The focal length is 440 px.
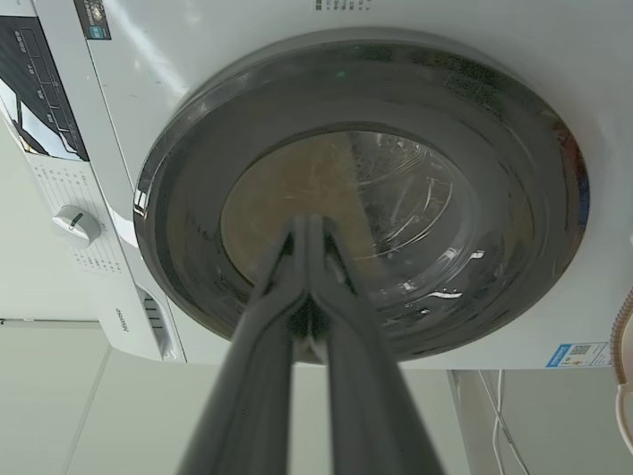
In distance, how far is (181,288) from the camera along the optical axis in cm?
55.0

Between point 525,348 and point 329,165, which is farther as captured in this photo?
point 525,348

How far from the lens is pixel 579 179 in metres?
0.424

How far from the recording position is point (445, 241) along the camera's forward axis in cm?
57.8

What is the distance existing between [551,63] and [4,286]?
1.647 m

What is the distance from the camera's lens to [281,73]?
0.342 metres

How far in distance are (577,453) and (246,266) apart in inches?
32.04

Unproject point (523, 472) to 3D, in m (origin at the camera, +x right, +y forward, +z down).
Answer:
(0.520, 1.163, 0.593)

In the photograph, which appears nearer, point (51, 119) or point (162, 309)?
point (51, 119)

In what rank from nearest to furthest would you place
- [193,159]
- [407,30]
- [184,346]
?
[407,30]
[193,159]
[184,346]

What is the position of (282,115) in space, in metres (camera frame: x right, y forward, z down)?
(-0.031, 0.385, -0.108)

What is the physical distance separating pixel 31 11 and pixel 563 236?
0.560 metres

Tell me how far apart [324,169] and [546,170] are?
0.743 ft

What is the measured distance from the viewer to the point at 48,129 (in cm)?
44.6

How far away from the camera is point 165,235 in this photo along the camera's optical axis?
0.483m

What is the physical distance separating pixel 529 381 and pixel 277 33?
1.074 m

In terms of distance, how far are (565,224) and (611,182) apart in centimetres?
7.8

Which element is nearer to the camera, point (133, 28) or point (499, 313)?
point (133, 28)

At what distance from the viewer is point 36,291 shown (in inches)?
56.88

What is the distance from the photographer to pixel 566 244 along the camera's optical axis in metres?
0.489

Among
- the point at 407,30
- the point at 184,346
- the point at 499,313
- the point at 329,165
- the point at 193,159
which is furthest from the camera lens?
the point at 184,346

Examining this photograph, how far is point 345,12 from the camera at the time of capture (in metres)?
0.356

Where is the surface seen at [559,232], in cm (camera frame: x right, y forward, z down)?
(25.6, 47.6, -0.6)
